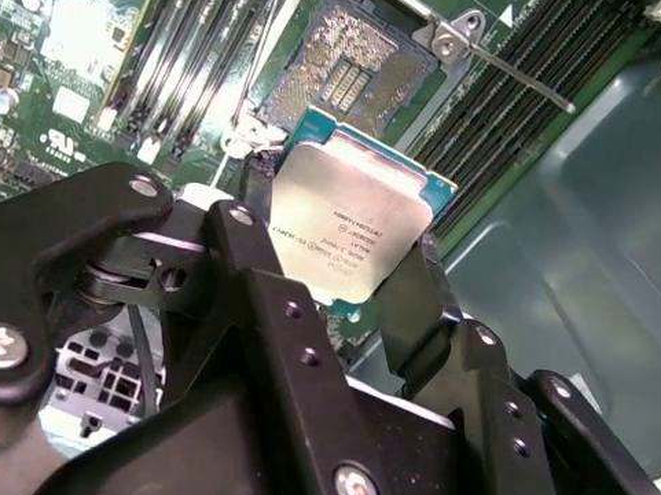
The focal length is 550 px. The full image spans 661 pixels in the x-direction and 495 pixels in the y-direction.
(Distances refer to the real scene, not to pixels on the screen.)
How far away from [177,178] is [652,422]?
0.657 feet

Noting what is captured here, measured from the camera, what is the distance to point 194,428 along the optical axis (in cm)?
6.6

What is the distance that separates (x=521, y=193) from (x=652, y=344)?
10.2 centimetres

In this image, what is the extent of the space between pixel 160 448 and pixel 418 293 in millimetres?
92

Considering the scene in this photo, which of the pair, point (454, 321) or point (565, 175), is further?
point (565, 175)

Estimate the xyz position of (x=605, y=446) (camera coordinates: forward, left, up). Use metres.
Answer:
(0.103, -0.051, -0.037)

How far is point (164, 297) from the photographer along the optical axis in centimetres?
10.5

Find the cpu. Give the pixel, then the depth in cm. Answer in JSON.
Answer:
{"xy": [360, 222], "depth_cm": 14.6}

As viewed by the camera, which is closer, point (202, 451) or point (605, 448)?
point (202, 451)

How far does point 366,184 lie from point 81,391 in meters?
0.232

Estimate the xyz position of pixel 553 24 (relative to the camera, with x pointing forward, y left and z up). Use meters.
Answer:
(0.215, -0.085, 0.086)

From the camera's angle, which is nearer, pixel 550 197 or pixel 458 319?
pixel 458 319

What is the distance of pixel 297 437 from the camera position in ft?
0.212

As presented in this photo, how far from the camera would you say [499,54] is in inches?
8.73

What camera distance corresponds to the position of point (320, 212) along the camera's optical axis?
144 mm

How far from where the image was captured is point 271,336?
7.8 centimetres

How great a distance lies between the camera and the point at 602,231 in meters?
0.200

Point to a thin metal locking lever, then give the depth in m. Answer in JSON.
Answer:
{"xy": [522, 76], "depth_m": 0.226}

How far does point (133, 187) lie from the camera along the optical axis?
102 mm
